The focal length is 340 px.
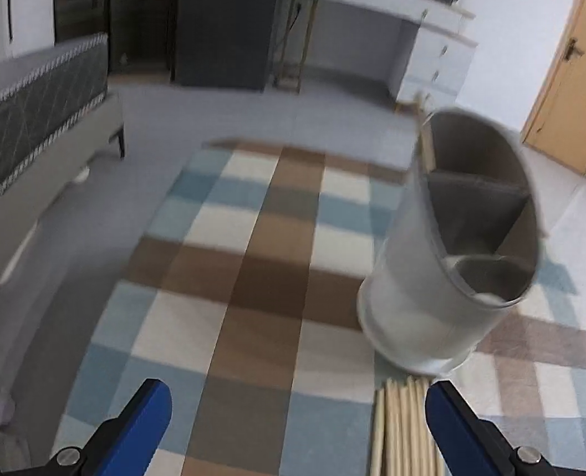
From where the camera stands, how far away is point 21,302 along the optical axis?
592 millimetres

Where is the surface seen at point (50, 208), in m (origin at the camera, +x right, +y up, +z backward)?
(-0.717, 0.121, -0.834)

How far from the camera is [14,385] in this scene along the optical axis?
1.495ft

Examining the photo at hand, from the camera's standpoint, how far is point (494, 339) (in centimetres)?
28.8

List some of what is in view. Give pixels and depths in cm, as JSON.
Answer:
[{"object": "checked tablecloth", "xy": [241, 305], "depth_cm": 27.7}, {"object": "grey divided utensil holder", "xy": [441, 272], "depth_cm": 18.1}]

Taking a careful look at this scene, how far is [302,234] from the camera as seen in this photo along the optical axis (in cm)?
35.6

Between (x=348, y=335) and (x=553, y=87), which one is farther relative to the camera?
(x=553, y=87)

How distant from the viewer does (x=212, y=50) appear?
151.0cm

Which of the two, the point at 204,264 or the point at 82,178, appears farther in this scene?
the point at 82,178

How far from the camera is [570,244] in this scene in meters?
1.207

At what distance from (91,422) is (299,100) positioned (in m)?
1.731

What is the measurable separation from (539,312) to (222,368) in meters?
0.367

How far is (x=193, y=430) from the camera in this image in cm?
19.4

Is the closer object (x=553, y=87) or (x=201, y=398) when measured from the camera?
(x=201, y=398)

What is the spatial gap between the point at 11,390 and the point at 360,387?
66.2 centimetres

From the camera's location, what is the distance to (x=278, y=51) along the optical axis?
1.884m

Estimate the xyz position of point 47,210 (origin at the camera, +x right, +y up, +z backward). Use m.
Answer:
(-0.723, 0.115, -0.824)

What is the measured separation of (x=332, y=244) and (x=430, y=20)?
1647 millimetres
